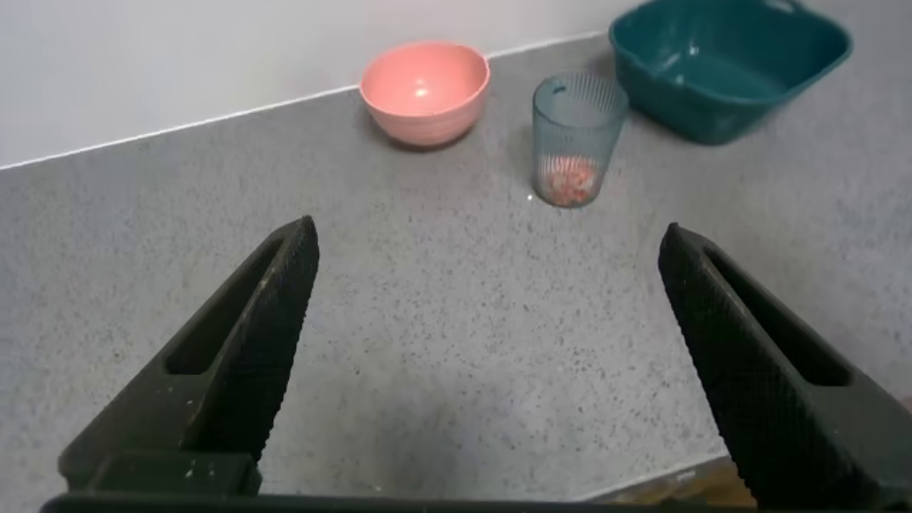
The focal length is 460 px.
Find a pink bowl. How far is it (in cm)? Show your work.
Position in the image: (425, 79)
Endpoints: (361, 93), (485, 93)
Size in the image = 485 - 361 = 124 px
True size ≈ 14.2 cm
Distance from the camera = focal length · true size / size in the image = 460 · 14.2 / 124 = 52.7 cm
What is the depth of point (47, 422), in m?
0.389
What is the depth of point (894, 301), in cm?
38.6
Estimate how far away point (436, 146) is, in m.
0.554
